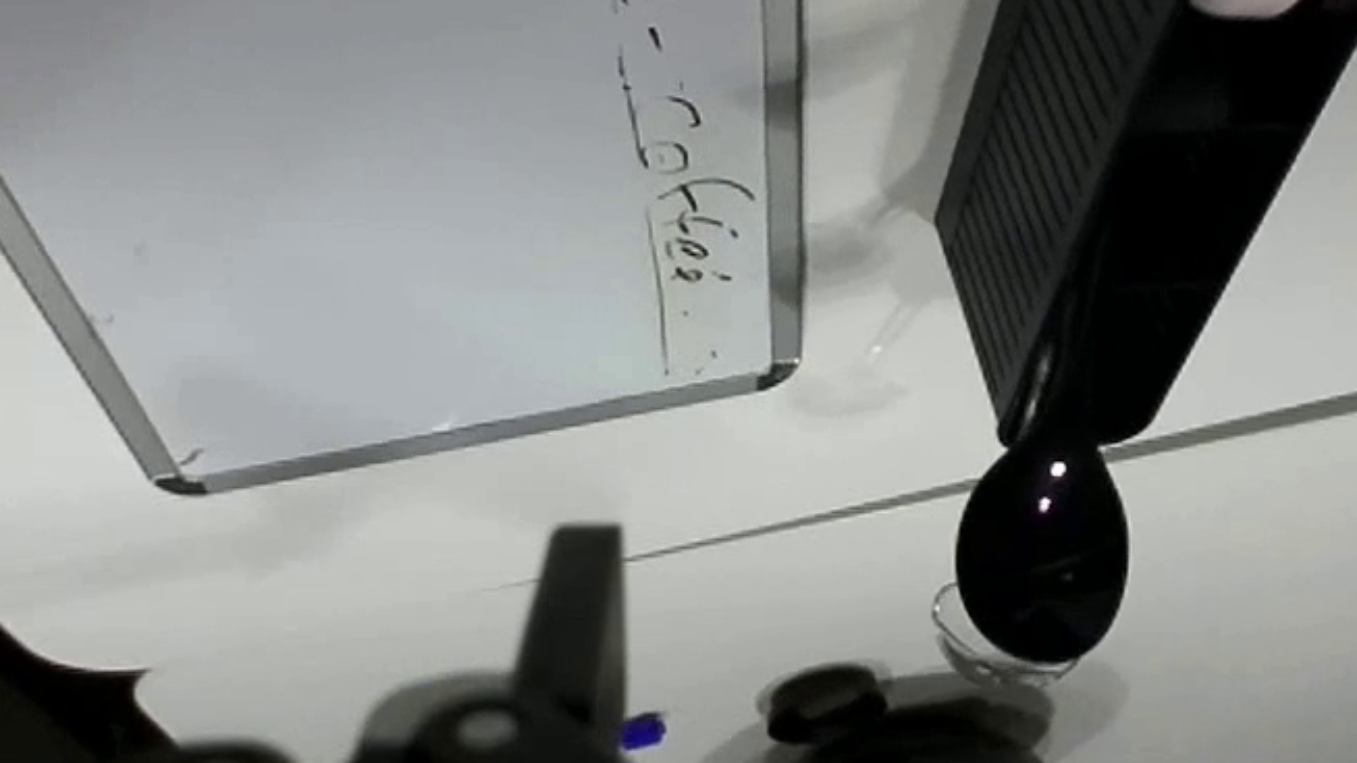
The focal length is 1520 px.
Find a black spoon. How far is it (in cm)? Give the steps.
Position in the image: (1042, 551)
Opposite edges: (1042, 425), (1042, 664)
Size in pixels = 664 - 425 = 239 px
Actual size ≈ 7.5 cm
Distance from the camera = focal length · actual size / size in pixels = 1520 · 7.5 / 239 = 47.7 cm
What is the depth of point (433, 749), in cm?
11.3
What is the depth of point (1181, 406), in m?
0.767
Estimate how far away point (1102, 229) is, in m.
0.466
